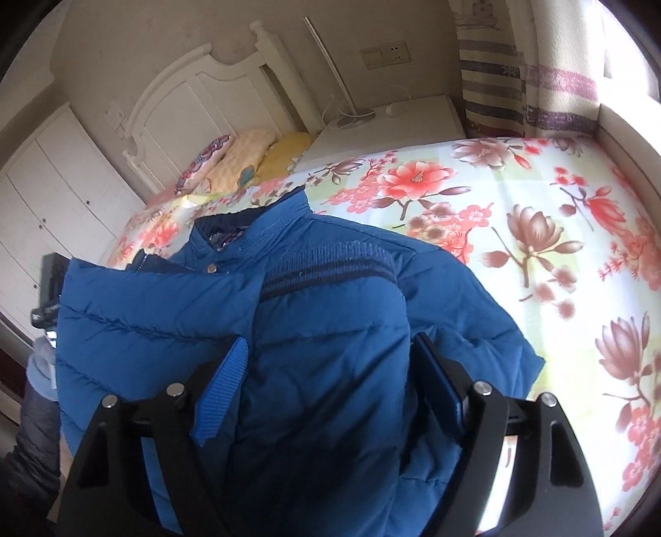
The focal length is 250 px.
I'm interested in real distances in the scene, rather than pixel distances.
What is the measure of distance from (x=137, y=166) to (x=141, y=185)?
9.57 inches

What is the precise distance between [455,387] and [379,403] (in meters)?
0.033

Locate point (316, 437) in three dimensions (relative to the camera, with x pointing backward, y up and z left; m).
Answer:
(-0.088, -0.067, 0.005)

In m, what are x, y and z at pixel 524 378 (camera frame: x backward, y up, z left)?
(-0.097, -0.056, -0.103)

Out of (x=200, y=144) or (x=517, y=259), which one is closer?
(x=517, y=259)

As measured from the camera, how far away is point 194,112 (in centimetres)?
102.3

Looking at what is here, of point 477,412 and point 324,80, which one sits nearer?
point 477,412

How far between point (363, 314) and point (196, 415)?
0.080 m

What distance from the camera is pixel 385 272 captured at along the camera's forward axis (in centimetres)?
13.1

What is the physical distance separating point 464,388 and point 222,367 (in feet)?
0.284

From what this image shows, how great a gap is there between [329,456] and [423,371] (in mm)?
51

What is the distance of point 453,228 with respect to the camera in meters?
0.201

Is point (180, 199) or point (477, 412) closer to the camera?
point (477, 412)

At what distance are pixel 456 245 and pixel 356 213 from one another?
0.371 feet

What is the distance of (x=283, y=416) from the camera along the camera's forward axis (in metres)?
0.100

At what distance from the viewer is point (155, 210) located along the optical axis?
58.5 cm

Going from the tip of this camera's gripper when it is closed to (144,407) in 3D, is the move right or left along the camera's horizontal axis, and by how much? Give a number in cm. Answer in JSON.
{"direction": "left", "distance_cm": 6.3}

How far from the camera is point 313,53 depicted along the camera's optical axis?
0.732m

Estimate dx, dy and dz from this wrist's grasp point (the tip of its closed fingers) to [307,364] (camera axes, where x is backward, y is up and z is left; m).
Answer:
(0.021, -0.005, 0.011)

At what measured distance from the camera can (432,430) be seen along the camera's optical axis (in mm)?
89

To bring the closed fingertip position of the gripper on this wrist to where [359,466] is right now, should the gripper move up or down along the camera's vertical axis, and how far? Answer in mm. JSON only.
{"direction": "down", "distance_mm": 36}

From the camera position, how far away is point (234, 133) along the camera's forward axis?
1.105 m

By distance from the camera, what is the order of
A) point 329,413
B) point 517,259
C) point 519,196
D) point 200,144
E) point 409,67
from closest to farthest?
point 329,413 < point 517,259 < point 519,196 < point 409,67 < point 200,144

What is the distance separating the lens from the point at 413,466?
0.270 ft

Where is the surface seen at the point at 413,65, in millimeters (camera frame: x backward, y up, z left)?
(-683, 764, -312)

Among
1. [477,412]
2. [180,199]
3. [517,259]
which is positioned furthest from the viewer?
[180,199]

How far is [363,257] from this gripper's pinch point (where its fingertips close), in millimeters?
47
